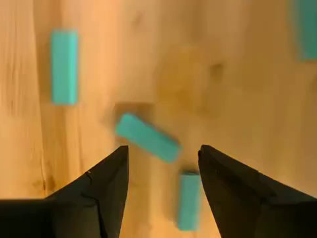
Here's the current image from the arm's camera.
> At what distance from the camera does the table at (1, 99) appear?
The camera is 24.3 cm from the table at (1, 99).
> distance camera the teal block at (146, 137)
I'd say 25.2 cm.
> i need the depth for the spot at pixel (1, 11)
Around 22.8 cm.
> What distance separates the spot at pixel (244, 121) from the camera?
Looks like 26.7 cm.
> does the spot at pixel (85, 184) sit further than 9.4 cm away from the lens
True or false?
False
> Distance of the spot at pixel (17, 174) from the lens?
Approximately 25.8 cm.
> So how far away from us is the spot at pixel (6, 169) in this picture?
About 25.6 cm.
